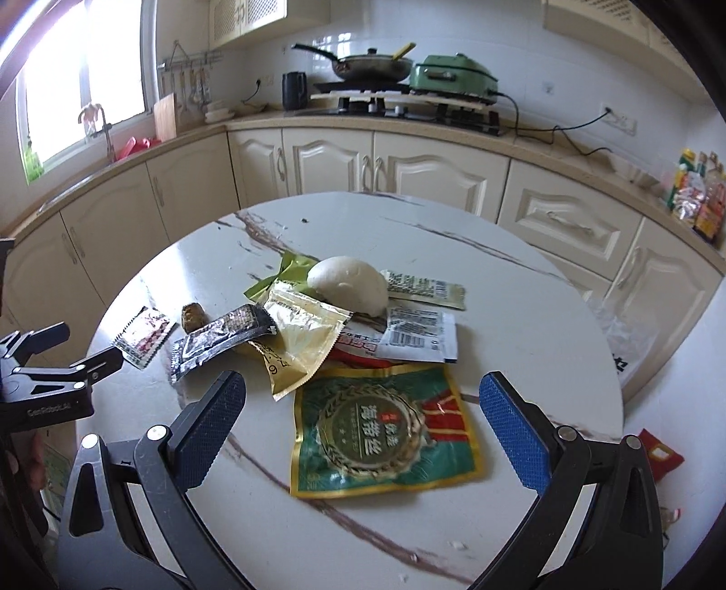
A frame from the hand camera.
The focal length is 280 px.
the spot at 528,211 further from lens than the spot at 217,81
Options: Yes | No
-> No
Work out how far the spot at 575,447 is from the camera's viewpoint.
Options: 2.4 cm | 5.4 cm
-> 5.4 cm
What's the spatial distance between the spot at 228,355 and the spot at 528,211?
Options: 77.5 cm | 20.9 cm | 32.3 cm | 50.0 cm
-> 77.5 cm
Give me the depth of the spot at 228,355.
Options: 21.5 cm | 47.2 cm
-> 21.5 cm
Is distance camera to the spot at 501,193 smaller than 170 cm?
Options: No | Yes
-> Yes
